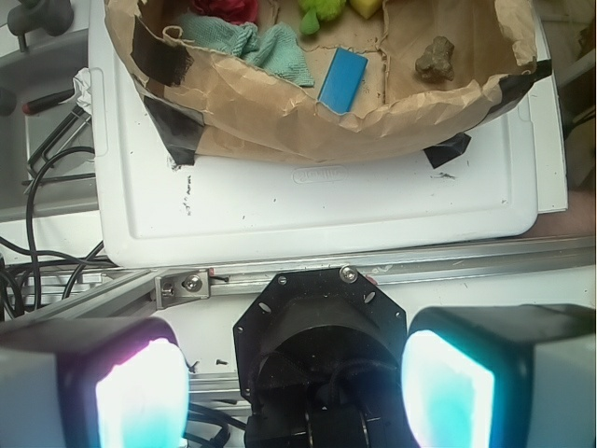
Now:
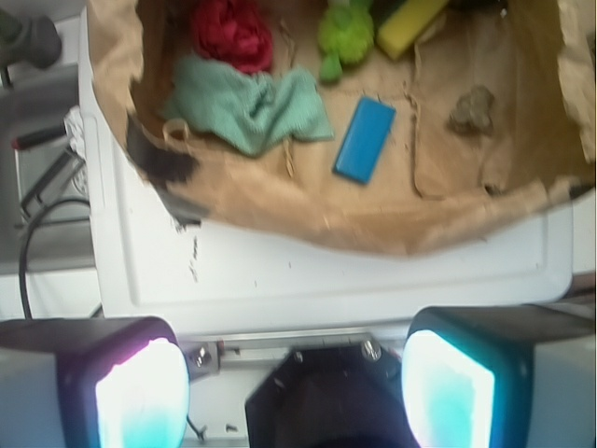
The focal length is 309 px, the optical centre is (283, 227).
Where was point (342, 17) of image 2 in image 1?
out of view
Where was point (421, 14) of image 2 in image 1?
out of view
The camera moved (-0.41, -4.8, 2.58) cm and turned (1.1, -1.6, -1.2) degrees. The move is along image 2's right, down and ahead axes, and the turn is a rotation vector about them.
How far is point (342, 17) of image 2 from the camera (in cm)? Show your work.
In image 1: out of view, so can't triangulate
Depth by eye ≈ 22.5 cm
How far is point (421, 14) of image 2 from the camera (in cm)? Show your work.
In image 1: out of view, so can't triangulate
Depth by eye ≈ 21.8 cm
